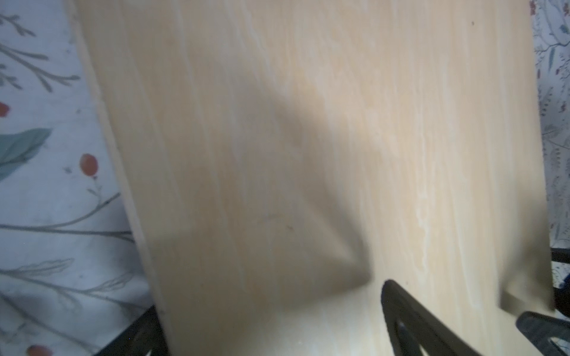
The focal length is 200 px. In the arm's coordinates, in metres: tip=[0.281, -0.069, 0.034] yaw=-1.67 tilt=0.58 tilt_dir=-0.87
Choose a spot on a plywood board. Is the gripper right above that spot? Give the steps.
Plywood board: pixel (323, 136)
Where the gripper would land: (284, 290)
Error right in the picture: about 0.018 m
Error up in the picture: about 0.068 m
Picture right, in the arm's axes = (cos(yaw), sin(yaw)) = (cos(-1.67), sin(-1.67)) = (-0.099, -0.995)
Picture up, in the arm's axes = (-sin(yaw), cos(yaw)) = (0.995, -0.099)
Move = error right * picture right + error up * picture up = 0.018 * (-0.099, -0.995) + 0.068 * (0.995, -0.099) = (0.066, -0.025) m
Target = tip + move = (0.281, -0.069) + (0.066, -0.025) = (0.347, -0.094) m
Length of the move = sqrt(0.066^2 + (-0.025)^2) = 0.071 m
Lined up (within 0.02 m)? 0.071 >= 0.02, so no
